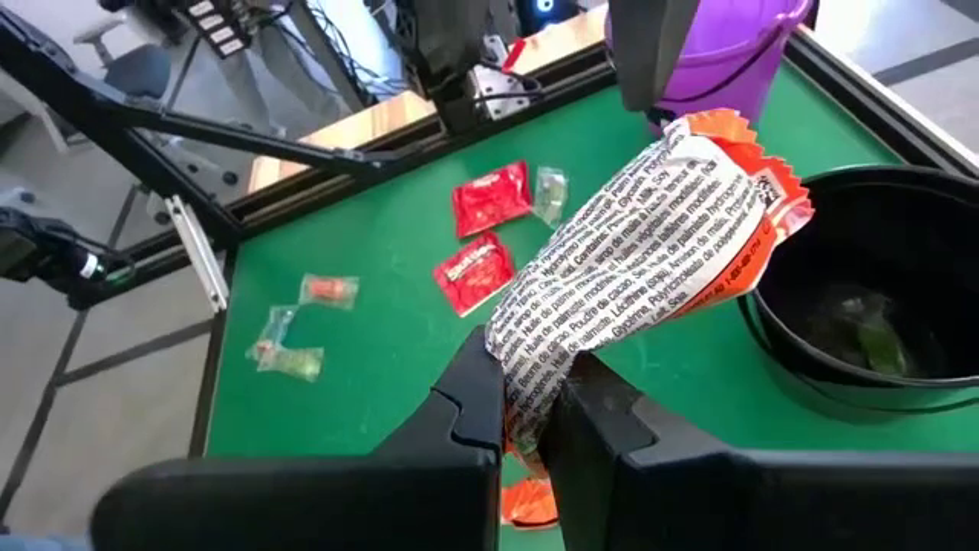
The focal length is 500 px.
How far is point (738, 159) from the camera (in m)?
0.082
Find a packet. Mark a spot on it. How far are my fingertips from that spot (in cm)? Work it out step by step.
Where the fingertips would meet: at (536, 358), depth: about 10.9 cm
Packet: at (491, 199), depth: about 55.6 cm
Ahead = object depth - fingertip depth = 55.6 - 10.9 = 44.7 cm
Right of the fingertips: about -0.6 cm
Down from the fingertips: about -10.0 cm
Distance = sqrt(ahead^2 + right^2 + down^2) = sqrt(44.7^2 + (-0.6)^2 + (-10.0)^2) = 45.8 cm
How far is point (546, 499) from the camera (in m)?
0.359
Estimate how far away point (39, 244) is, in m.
0.691
